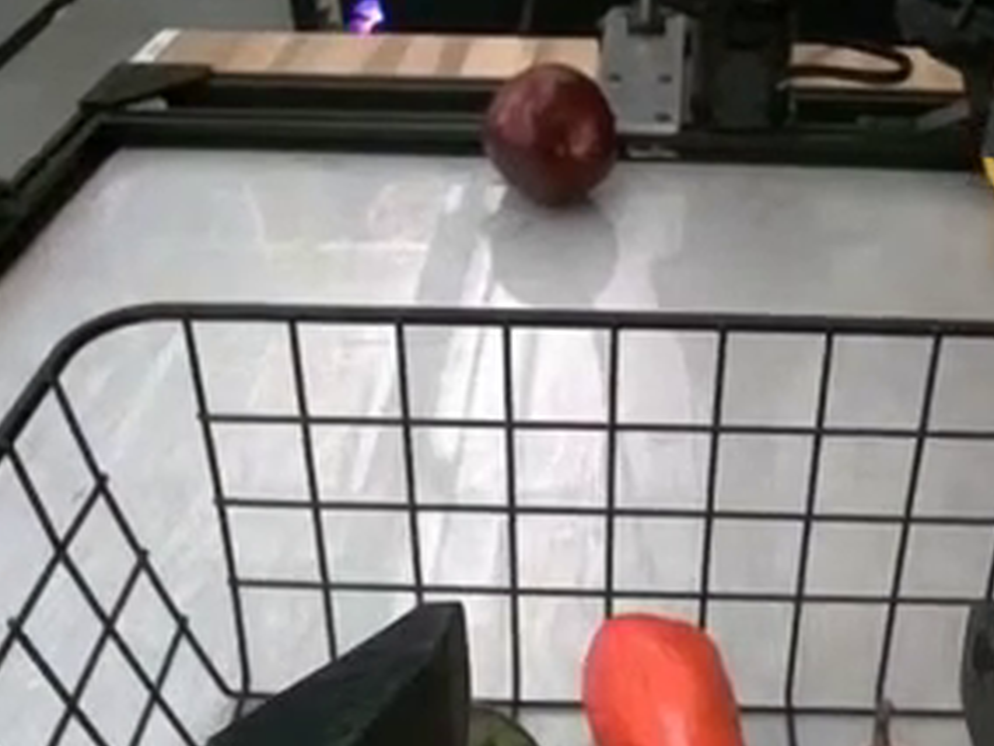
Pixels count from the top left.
- the dark red apple grasp width: 0.068 metres
- closer one (the carrot at (659, 695), the dark red apple): the carrot
